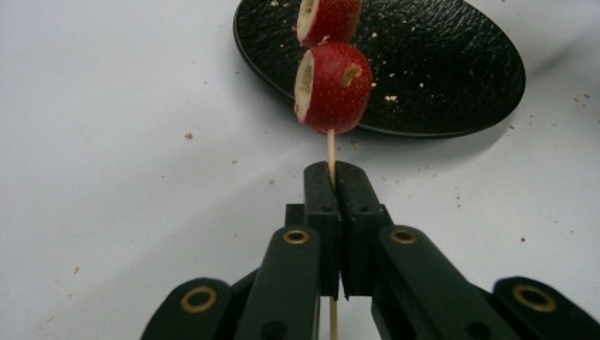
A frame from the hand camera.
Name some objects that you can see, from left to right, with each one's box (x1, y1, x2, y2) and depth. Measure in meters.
black plate: [233, 0, 525, 137]; 0.224 m
red fruit piece: [294, 42, 372, 133]; 0.095 m

